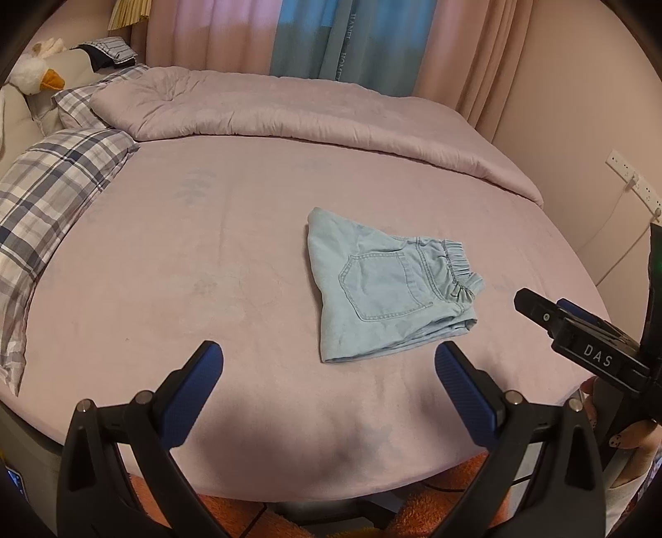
Q: Figure out whether point x=226, y=272 or the folded lilac quilt located at x=289, y=111 is nearer the camera.
A: point x=226, y=272
Q: Which is the more distant of point x=489, y=367 and point x=212, y=246?
A: point x=212, y=246
Q: Looking at this photo, what's the depth of point x=526, y=152 (inches)?
A: ~46.4 inches
